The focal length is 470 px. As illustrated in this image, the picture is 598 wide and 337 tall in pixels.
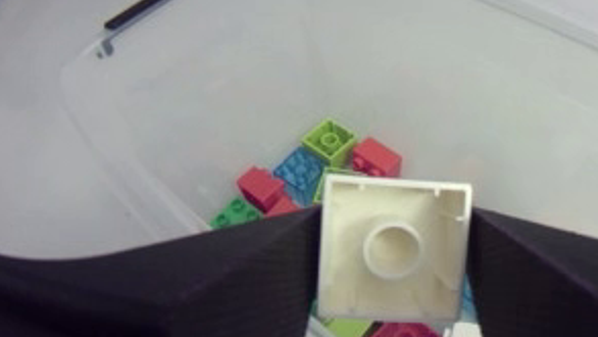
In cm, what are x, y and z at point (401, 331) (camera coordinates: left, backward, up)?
(-5.6, -26.1, -9.9)

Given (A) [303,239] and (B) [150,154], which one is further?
(B) [150,154]

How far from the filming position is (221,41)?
0.276m

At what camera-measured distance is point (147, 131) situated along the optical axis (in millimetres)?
268

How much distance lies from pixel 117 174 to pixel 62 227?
25.7 cm

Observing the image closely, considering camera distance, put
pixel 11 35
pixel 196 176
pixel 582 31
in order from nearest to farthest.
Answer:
pixel 582 31
pixel 196 176
pixel 11 35

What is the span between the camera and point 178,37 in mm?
253

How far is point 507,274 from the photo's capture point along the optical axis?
0.089 m

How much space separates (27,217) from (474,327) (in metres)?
0.391

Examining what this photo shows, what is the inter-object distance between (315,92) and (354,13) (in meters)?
0.086

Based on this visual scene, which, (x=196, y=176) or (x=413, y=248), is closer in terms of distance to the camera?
(x=413, y=248)

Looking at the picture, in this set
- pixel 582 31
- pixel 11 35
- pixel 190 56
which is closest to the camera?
pixel 582 31

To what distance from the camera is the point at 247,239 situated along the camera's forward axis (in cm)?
9.3

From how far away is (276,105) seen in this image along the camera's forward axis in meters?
0.335

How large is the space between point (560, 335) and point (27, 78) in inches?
24.67

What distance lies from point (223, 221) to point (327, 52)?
0.465ft

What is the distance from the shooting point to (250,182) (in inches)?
13.14

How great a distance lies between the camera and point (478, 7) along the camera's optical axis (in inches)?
8.34

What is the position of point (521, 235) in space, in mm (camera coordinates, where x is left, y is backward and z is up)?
(-44, -87, -15)

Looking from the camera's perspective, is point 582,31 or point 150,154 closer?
point 582,31

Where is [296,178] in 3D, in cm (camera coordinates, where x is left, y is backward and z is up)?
(0.2, -34.3, -0.8)

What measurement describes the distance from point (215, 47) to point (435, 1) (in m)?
0.134

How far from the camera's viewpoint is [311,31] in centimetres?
31.6
